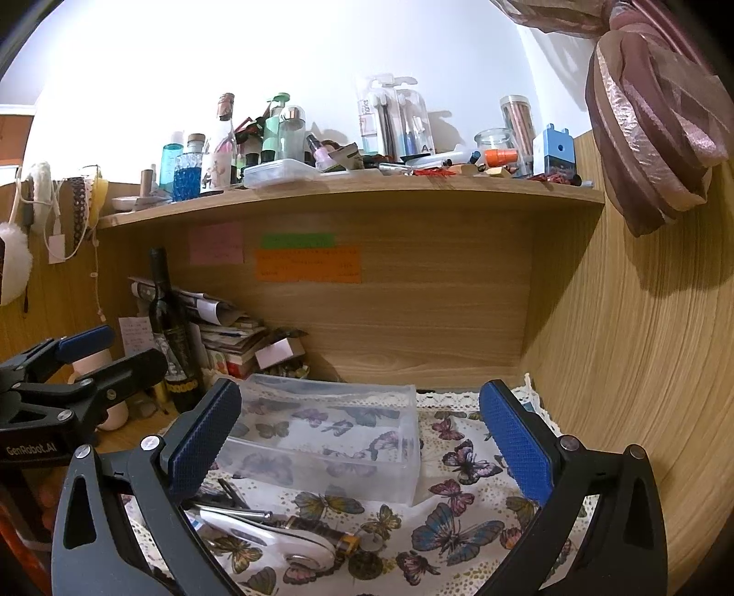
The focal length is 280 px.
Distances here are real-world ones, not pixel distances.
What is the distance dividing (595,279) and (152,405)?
74.6 centimetres

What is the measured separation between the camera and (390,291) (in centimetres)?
50.1

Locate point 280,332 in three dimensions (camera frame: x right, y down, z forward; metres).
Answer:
(-0.149, 0.052, 0.515)

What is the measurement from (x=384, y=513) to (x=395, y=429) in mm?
159

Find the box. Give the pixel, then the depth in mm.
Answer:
(330, 440), 375 mm

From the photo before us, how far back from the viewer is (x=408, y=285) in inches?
19.41

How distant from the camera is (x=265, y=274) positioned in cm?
52.8

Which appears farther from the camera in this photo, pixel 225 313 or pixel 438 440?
pixel 225 313

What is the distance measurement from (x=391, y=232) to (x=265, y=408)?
37.3 centimetres

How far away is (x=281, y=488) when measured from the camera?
27.9cm

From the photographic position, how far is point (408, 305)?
50.2 cm

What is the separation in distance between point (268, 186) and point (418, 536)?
15.72 inches

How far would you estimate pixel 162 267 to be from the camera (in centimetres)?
37.4

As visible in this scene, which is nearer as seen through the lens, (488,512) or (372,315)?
(488,512)

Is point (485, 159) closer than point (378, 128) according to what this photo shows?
Yes

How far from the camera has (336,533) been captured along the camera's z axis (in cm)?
20.9

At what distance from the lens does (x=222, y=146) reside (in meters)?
0.312

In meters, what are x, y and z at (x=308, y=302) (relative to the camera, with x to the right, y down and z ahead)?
(-0.099, -0.003, 0.529)
